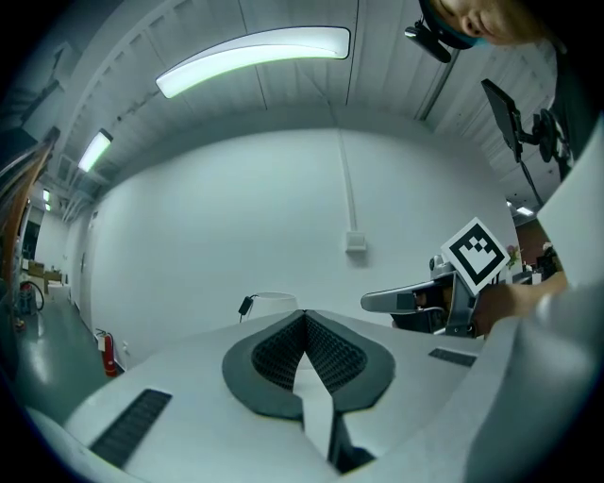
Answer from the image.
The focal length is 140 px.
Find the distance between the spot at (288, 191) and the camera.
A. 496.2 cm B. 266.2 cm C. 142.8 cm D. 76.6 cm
D.
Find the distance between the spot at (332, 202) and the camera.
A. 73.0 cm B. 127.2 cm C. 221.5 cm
A.
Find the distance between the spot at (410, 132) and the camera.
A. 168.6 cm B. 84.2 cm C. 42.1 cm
B.
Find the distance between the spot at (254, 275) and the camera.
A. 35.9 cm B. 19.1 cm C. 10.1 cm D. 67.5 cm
D.
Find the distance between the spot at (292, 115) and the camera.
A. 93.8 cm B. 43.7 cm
A.
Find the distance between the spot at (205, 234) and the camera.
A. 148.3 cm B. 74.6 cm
B.
